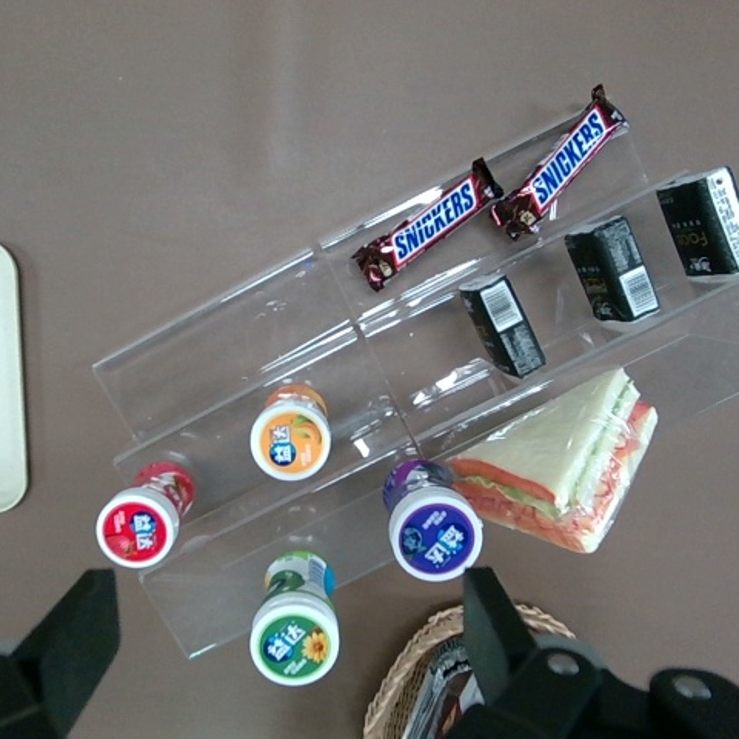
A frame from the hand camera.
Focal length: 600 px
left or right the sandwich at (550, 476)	right
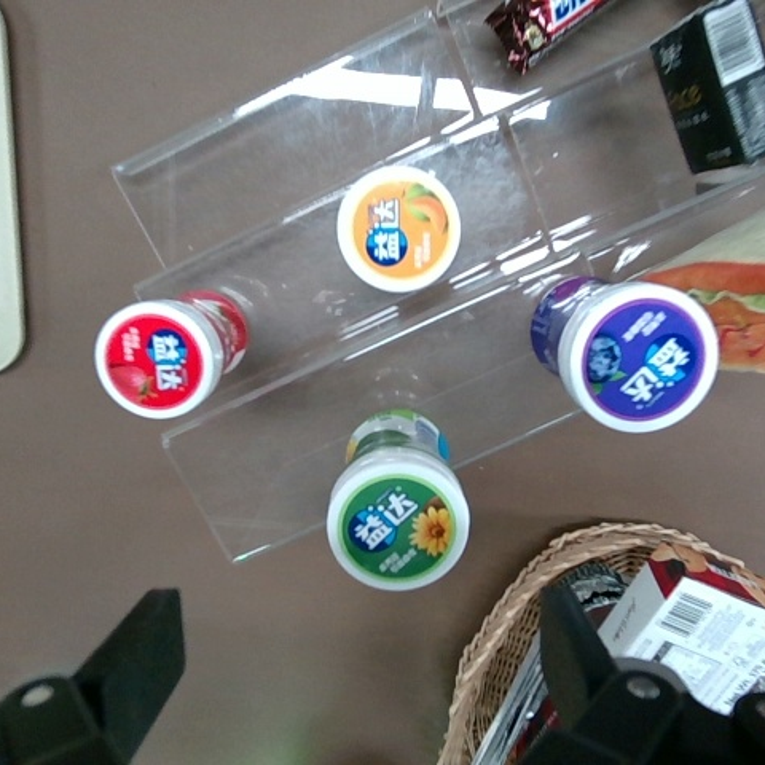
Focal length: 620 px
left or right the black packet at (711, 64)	right
